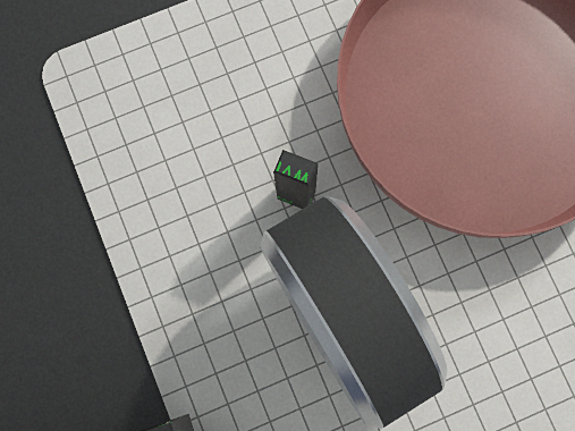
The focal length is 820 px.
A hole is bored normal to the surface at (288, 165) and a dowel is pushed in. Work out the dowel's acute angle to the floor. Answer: 90 degrees
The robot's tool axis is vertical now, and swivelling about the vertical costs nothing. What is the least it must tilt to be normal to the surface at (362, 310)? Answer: 4 degrees
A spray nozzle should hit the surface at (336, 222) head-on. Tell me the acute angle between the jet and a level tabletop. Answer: 48 degrees
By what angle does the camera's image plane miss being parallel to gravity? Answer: 80 degrees
